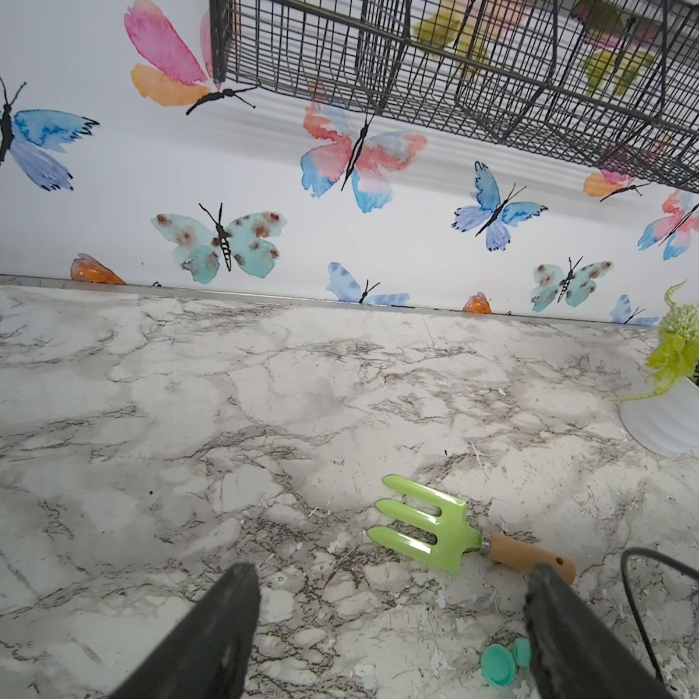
Input: The distance from the gripper fingertips to the green garden fork located at 457,537 is what?
(1) 19cm (2) 12cm (3) 49cm (4) 30cm
Output: 4
Input: How far forward, along the gripper's axis, is the teal cap located at 500,673 from the tips of the jaws?
(1) 16cm (2) 11cm
Output: 2
Input: Given the wrist camera frame, should the end effector be moved up or down to point directly at the teal cap located at 500,673?
(1) up (2) down
Output: 2
Input: How far must the arm move sideways so the gripper is aligned with the teal cap located at 500,673?
(1) right: 9cm (2) left: 9cm
Output: 1
